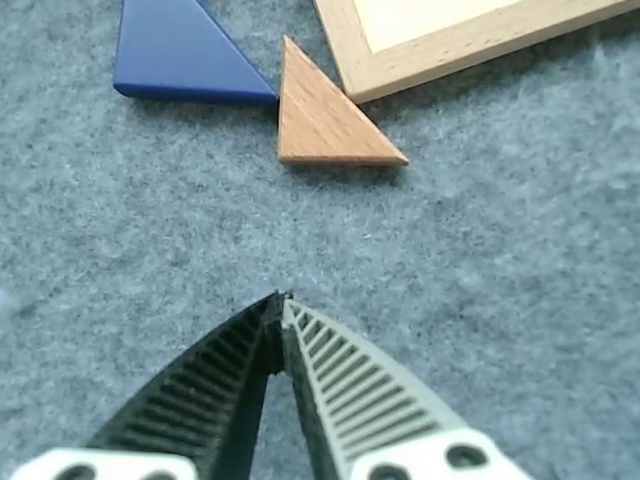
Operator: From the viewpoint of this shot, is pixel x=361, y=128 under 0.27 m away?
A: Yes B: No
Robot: A
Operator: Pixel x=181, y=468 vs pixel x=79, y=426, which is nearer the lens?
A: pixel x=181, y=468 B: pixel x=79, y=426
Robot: A
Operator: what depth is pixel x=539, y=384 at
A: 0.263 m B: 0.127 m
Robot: B
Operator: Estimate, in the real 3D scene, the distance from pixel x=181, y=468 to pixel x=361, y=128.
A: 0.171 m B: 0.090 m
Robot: B
